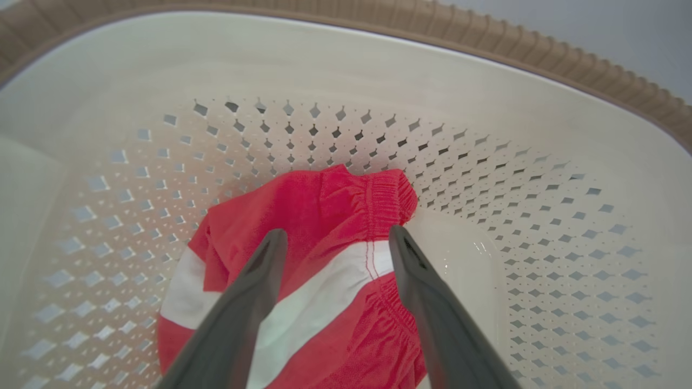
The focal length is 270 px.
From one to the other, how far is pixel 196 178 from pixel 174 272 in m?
0.063

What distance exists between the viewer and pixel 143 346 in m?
0.154

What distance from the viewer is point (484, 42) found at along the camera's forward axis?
0.099 meters

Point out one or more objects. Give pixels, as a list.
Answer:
- clothes (324, 210)

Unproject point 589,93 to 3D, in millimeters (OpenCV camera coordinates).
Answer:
(104, -39, 107)

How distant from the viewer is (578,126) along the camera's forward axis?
0.395ft

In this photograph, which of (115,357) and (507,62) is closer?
(507,62)

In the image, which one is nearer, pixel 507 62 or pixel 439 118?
pixel 507 62

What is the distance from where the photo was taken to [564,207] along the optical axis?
15.3cm

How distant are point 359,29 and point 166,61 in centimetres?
7.3

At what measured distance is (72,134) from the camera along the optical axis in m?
0.096

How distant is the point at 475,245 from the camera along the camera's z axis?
207 millimetres

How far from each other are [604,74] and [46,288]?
0.800ft

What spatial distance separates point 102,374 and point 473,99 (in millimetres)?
232

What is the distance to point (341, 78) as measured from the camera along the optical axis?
11.8 cm

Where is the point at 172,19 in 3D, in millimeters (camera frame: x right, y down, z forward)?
(-54, -54, 83)

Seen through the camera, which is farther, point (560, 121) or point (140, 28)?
point (560, 121)

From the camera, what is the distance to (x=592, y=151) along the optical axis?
0.127 meters
